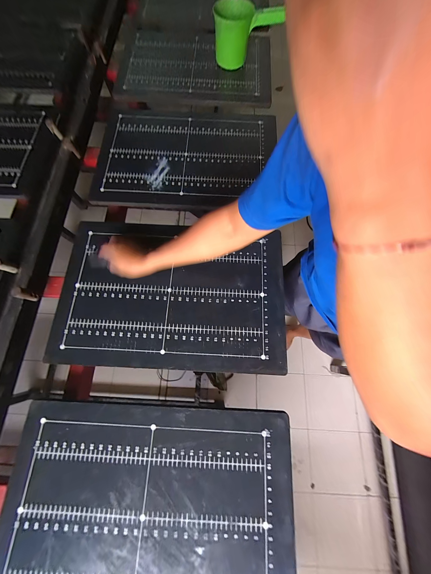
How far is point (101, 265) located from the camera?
1.702 feet

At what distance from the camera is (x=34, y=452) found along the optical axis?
16.98 inches

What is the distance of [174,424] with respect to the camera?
446mm

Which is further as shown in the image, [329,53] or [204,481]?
[204,481]

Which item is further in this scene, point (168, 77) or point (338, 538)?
point (338, 538)

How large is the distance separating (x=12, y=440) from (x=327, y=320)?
1.798 m

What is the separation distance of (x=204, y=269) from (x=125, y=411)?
39.3cm

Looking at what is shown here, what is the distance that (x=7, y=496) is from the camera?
0.421 meters

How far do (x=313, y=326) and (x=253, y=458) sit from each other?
361 millimetres

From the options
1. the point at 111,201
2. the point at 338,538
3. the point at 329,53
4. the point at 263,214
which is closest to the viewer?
the point at 329,53

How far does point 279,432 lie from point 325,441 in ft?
3.796

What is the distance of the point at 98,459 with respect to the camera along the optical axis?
427mm

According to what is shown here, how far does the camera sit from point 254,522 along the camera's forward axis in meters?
0.403

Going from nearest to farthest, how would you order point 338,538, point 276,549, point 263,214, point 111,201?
point 263,214
point 276,549
point 111,201
point 338,538

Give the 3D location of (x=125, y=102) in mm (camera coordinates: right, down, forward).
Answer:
(-372, -763, 814)

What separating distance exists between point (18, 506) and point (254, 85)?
1401mm

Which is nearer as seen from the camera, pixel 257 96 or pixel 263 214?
pixel 263 214

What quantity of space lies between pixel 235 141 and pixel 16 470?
1072mm

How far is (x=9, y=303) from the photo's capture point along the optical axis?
1.740 feet

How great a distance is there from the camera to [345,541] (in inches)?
46.02

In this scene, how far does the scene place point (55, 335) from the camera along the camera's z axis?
503 mm

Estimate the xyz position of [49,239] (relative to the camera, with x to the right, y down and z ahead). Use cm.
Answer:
(-48.2, -13.6, 57.0)

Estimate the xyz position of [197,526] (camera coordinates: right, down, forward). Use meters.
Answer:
(-0.037, 0.485, 0.397)
